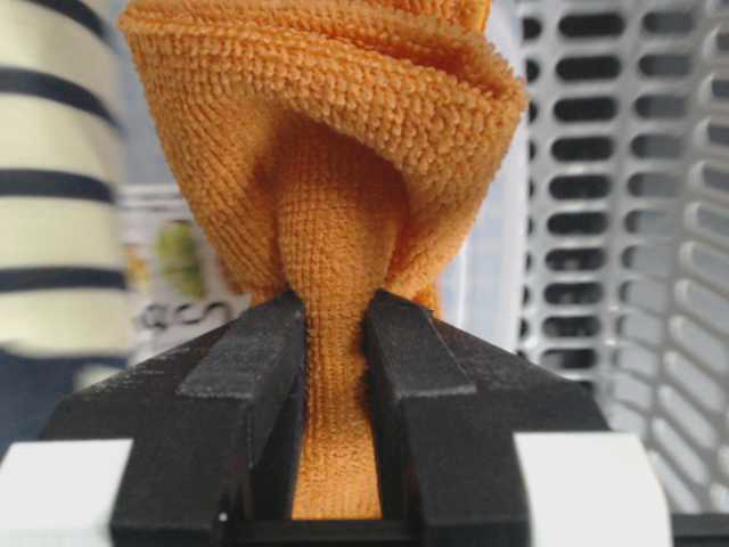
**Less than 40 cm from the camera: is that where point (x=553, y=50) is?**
yes

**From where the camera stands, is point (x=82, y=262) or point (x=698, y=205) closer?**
point (x=82, y=262)

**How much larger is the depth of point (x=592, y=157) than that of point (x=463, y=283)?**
7.1 cm

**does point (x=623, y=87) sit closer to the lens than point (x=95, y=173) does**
no

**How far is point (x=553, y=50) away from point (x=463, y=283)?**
9.7 cm

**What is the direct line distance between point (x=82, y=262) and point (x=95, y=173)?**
2.1 cm

